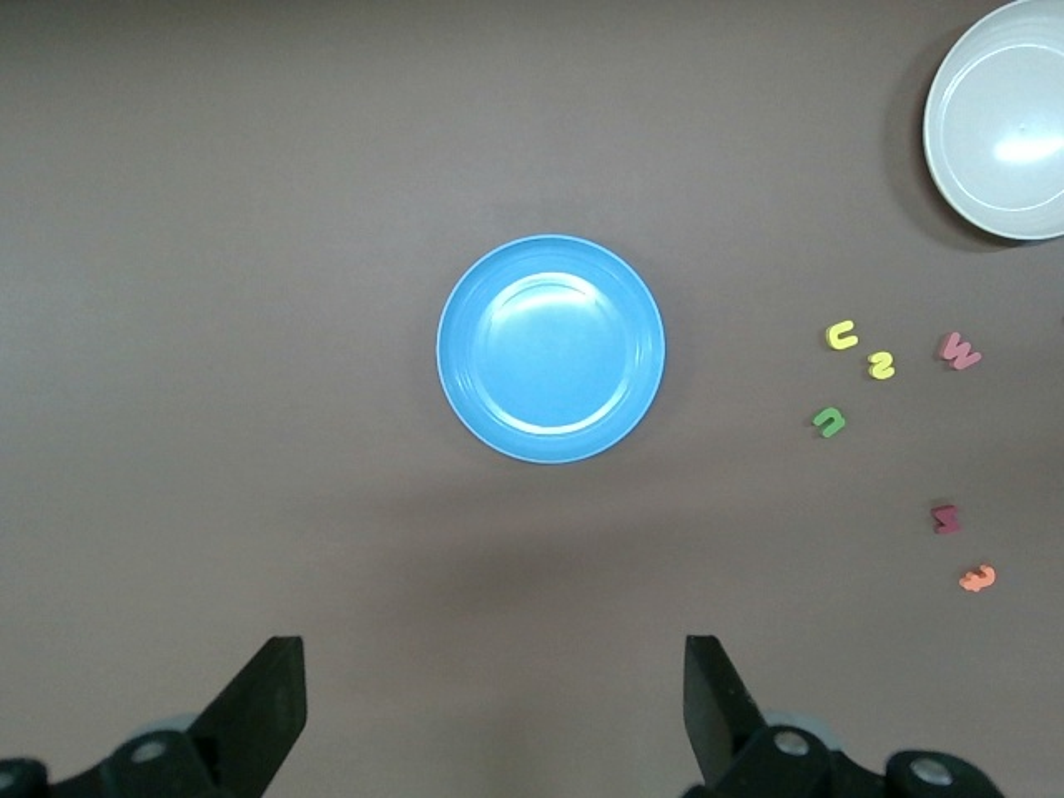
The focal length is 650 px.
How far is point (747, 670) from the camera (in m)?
0.621
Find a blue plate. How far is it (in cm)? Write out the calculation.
Location: (552, 333)
Endpoints: (551, 235), (551, 463)
Size in pixels = 463 - 235 = 228 px
Real size ≈ 19.8 cm
Depth = focal length * real size / size in pixels = 650 * 19.8 / 228 = 56.4 cm
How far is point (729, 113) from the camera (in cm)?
56.1
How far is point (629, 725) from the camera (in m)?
0.626
